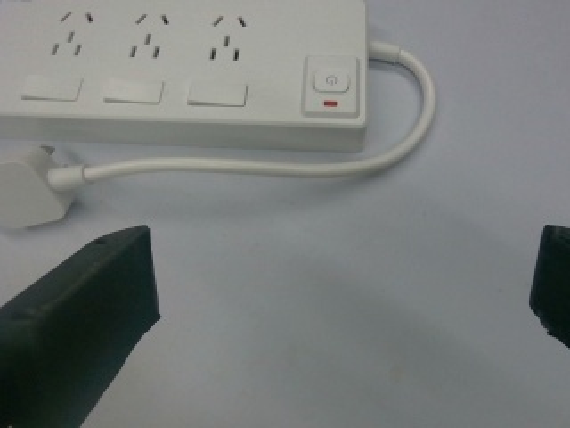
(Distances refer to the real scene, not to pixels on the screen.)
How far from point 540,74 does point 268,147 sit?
168 millimetres

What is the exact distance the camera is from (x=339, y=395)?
0.169m

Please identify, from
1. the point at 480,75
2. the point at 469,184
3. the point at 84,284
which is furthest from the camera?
the point at 480,75

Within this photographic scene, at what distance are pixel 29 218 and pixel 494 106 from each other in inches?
10.09

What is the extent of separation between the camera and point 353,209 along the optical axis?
200mm

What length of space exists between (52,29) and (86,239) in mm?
124

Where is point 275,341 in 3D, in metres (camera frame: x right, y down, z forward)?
(-0.004, 0.059, 0.180)

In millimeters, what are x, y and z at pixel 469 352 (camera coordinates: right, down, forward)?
(84, 63, 171)

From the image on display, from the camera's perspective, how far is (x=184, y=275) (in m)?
0.194

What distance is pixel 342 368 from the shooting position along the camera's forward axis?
173 mm

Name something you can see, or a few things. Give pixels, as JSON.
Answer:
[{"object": "short white cord", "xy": [285, 164]}]

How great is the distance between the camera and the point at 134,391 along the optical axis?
17.6 cm

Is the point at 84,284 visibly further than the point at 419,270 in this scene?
No

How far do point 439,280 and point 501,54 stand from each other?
14.9cm

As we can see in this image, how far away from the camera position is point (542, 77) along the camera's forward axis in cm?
22.0

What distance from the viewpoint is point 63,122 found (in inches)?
8.27

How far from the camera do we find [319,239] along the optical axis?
0.641 feet
